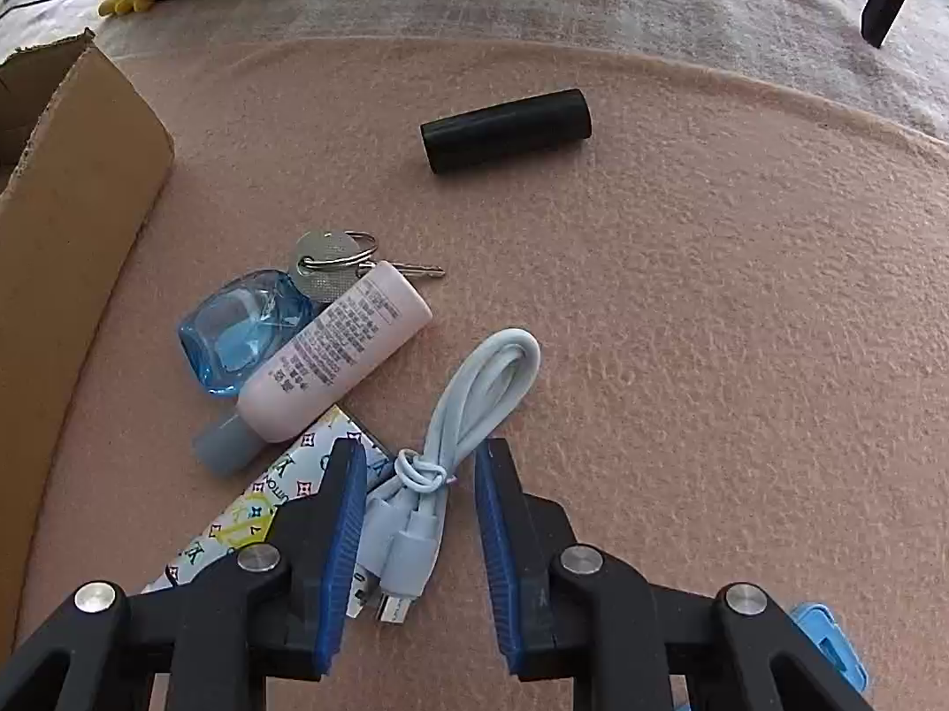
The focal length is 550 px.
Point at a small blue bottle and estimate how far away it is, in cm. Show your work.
Position in the image: (256, 312)
Edge pixels: (194, 371), (289, 277)
Apparent size = √((289 − 194)² + (371 − 277)²) = 134 px
Physical size ≈ 3.8 cm
Distance from the camera = focal length × physical size ÷ apparent size = 550 × 3.8 ÷ 134 = 15.6 cm
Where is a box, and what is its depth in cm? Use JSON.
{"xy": [11, 209], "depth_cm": 12.2}
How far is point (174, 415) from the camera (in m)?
0.15
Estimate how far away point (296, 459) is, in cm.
13.0
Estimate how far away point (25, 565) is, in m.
0.14
